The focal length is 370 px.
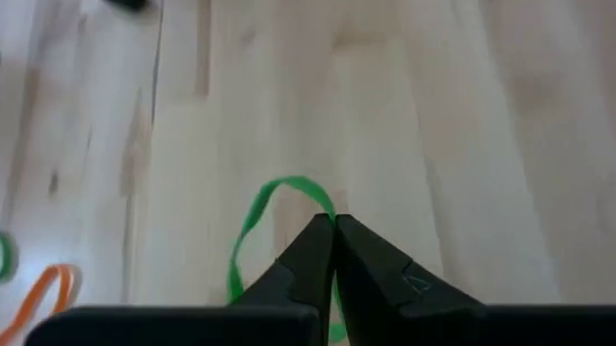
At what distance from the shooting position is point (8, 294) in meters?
0.25

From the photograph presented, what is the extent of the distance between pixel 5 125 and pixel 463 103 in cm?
35.4

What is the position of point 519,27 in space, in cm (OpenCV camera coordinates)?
(11.9, -8.2, 20.7)

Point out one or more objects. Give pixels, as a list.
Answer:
- green band (257, 212)

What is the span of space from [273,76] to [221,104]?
0.04 metres

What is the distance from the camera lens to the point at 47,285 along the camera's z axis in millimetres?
241

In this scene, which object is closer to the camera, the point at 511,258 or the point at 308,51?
the point at 511,258

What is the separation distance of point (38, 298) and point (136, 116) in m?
0.14

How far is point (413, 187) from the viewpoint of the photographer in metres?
0.20

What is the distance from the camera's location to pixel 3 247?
0.26 metres

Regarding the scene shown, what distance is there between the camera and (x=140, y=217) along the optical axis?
0.778 feet

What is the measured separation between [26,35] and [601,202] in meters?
0.45

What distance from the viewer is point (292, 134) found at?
226 mm

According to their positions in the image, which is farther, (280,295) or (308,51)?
(308,51)

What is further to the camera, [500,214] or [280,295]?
[500,214]

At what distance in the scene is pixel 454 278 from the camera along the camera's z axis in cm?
18.0

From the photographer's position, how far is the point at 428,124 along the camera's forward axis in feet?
0.67

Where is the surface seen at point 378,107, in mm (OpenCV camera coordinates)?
(41, -38, 216)
